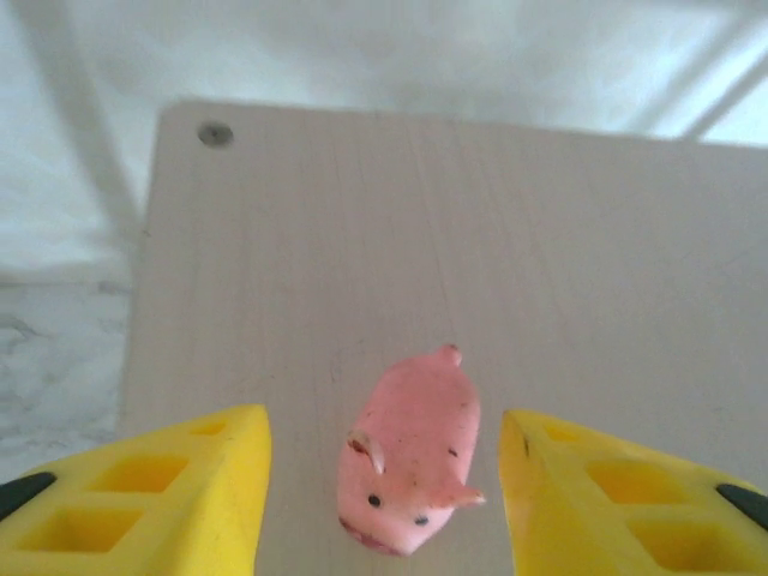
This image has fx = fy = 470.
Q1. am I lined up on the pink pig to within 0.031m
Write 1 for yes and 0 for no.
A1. 1

